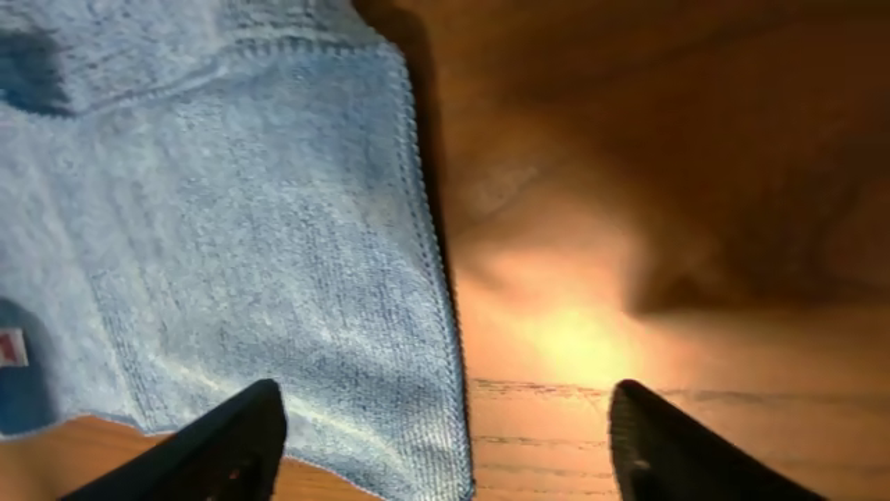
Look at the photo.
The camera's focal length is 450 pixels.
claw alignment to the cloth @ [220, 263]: Left 7.8 cm; up 0.0 cm.
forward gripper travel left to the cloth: 7.0 cm.
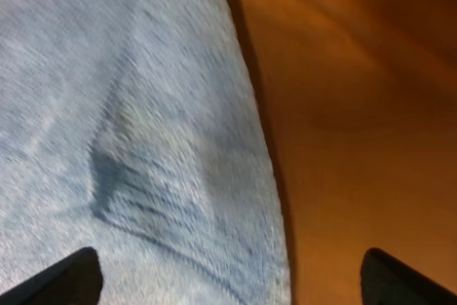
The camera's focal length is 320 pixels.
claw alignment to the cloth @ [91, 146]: Left 7.0 cm; up 0.9 cm.
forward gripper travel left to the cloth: 7.7 cm.
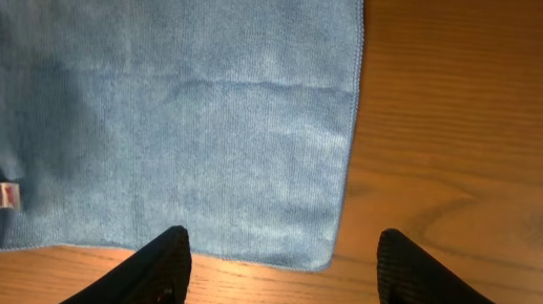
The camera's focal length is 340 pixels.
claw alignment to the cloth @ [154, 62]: Left 9.5 cm; up 1.2 cm.
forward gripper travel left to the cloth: 17.7 cm.
